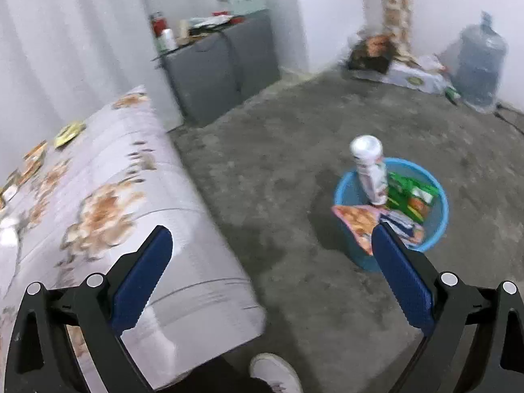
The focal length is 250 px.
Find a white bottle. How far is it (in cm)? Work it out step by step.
Pixel: (369, 173)
Opposite edges: (357, 175), (386, 166)
Span in the image = sqrt((386 - 357)**2 + (175 - 166)**2) = 30 px
Actual span ~ 6.4 cm
Depth = focal length * actual span / span in the image = 250 * 6.4 / 30 = 53.3 cm
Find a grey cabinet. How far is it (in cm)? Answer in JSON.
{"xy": [222, 71], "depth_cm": 111.9}
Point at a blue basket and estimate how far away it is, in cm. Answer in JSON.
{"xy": [437, 221], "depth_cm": 43.2}
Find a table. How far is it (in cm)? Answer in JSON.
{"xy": [185, 257], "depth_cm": 20.3}
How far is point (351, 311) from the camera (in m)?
0.523
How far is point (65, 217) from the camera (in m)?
0.271
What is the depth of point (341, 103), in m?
1.133
